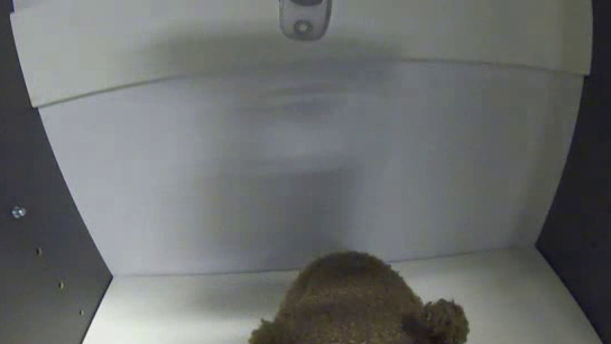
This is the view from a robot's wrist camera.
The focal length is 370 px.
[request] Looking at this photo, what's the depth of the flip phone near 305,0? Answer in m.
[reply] 0.165 meters
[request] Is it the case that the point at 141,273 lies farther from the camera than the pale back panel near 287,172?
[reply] Yes
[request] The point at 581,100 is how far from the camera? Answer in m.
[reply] 0.188 meters
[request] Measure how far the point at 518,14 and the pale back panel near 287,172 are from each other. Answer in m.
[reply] 0.177 meters
